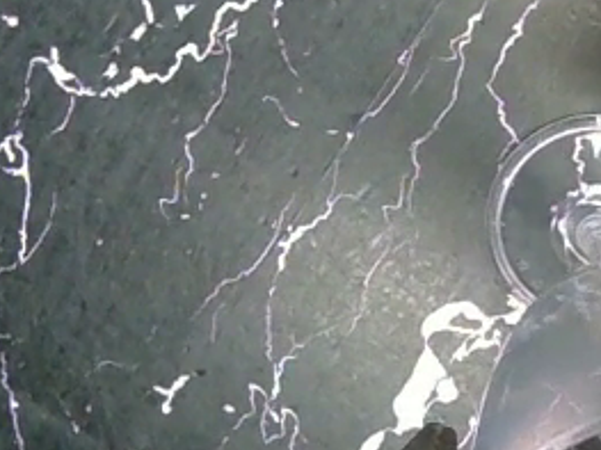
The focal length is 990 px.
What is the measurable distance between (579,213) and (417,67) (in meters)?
0.07

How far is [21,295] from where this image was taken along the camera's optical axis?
354 millimetres

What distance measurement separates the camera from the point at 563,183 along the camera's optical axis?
30.8 cm

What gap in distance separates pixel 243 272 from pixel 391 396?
6.3cm

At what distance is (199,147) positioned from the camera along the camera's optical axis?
33.1 cm

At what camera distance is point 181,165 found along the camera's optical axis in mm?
334

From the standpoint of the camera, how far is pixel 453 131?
1.024 ft

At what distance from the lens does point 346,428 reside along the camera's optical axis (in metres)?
0.34

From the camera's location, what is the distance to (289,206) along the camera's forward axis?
1.078ft

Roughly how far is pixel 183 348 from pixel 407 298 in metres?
0.08

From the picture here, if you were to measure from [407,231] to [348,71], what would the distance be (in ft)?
0.17

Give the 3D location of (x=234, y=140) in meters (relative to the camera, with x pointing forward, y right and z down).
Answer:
(0.328, -0.018, -0.026)

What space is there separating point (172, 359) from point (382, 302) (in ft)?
0.24

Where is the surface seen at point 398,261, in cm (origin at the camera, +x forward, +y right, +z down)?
(32.4, 3.2, 1.2)

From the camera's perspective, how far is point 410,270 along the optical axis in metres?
0.32

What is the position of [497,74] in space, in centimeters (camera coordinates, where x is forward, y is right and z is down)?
(30.6, 6.1, -4.7)

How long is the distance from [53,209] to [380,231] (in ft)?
0.34

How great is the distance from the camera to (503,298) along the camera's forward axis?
318mm
